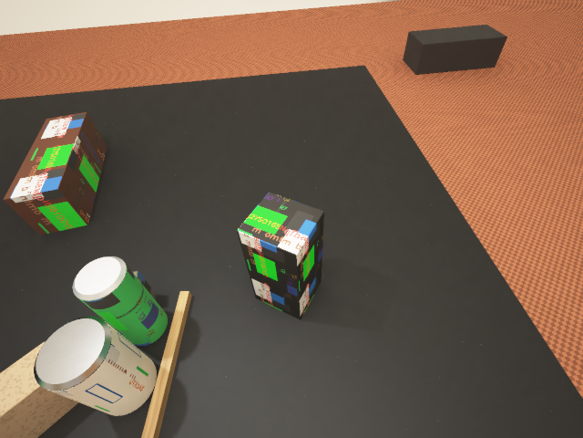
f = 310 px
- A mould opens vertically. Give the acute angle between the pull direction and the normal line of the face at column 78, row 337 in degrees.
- 0 degrees
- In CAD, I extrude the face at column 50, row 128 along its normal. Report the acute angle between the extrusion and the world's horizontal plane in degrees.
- 90 degrees
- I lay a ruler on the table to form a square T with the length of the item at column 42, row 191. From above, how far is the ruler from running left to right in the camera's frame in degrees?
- 12 degrees
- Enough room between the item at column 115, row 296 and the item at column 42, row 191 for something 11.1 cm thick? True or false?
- true
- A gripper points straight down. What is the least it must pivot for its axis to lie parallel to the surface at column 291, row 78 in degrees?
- 90 degrees
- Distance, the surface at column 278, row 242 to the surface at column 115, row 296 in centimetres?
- 17.6 cm
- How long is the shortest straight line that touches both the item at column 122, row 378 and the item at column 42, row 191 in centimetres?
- 27.9 cm
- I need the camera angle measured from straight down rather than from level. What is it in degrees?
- 42 degrees
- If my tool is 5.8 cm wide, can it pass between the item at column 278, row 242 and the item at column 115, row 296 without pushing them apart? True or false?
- true
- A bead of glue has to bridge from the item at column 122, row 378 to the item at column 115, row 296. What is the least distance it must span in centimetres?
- 1.1 cm
